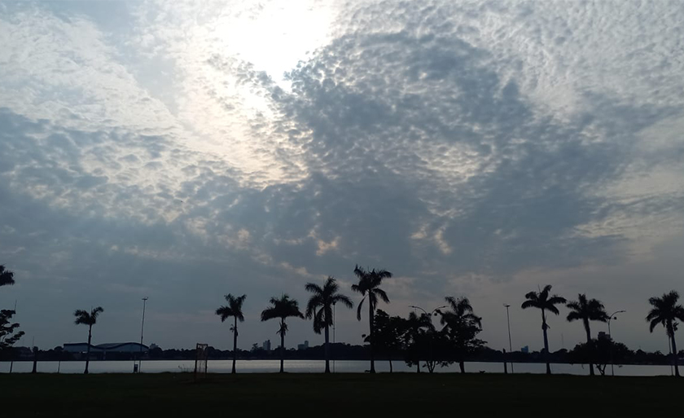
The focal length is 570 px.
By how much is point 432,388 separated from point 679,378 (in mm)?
47837

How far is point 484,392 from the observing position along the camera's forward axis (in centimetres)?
3972

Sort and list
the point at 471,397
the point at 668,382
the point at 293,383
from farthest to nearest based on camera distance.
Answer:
1. the point at 668,382
2. the point at 293,383
3. the point at 471,397

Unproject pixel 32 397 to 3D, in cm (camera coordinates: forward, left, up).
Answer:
(3459, 1878, -1143)

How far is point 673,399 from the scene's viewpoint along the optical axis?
114 ft

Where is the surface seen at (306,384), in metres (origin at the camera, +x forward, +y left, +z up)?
(50.44, 3.14, -15.51)

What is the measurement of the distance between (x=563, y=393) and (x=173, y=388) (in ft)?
94.8

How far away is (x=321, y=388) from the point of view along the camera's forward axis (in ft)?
145

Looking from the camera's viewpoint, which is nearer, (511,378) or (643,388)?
(643,388)

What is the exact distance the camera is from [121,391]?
134 ft

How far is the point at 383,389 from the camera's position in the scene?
42.4 m

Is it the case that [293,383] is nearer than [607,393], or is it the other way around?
[607,393]

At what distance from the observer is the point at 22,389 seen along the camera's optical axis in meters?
43.5

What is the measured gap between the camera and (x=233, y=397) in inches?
1366

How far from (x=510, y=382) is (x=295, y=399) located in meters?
30.1

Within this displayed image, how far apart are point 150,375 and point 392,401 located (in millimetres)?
52778

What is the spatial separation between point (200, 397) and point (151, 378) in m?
32.6

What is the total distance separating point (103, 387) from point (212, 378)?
16.2 meters

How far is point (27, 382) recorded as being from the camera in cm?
5484

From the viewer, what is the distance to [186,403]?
98.7ft

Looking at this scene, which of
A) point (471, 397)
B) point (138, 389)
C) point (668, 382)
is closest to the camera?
point (471, 397)

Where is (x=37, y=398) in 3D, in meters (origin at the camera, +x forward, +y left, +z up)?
(33.31, 17.80, -11.10)

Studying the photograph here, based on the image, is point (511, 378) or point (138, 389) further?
point (511, 378)
